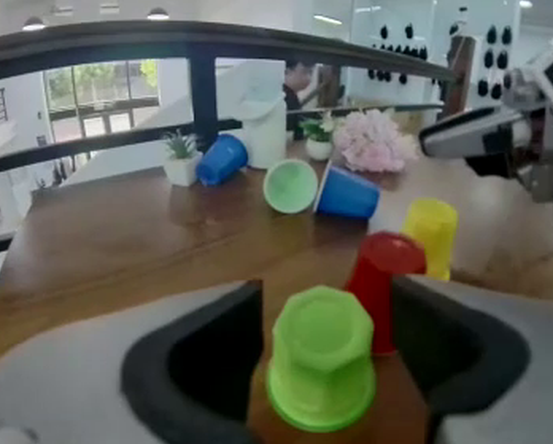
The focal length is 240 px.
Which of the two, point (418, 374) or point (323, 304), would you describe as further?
point (323, 304)

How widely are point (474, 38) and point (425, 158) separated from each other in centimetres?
142.5

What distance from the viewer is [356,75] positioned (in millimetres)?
3389

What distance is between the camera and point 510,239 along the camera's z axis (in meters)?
0.249

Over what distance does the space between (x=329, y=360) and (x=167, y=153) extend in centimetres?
38.7

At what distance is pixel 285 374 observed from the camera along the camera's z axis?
0.425 feet

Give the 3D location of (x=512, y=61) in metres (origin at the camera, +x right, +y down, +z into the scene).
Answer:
(2.880, -1.838, 1.618)

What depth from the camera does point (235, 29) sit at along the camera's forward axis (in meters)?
0.433

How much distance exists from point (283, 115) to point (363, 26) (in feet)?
13.952

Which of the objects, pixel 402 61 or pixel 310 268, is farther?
pixel 402 61

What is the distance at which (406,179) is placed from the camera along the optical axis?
1.365ft

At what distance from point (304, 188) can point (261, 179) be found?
0.399 feet

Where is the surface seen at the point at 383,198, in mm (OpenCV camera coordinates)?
(173, -34, 363)

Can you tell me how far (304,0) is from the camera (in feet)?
7.797

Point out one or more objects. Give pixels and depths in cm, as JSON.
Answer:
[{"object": "railing", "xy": [119, 54], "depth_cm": 37.1}, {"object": "green cup", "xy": [318, 360], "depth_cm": 10.7}]

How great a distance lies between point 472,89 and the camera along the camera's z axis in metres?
2.229

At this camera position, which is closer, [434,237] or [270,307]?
[434,237]

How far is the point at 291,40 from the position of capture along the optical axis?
50.3 centimetres
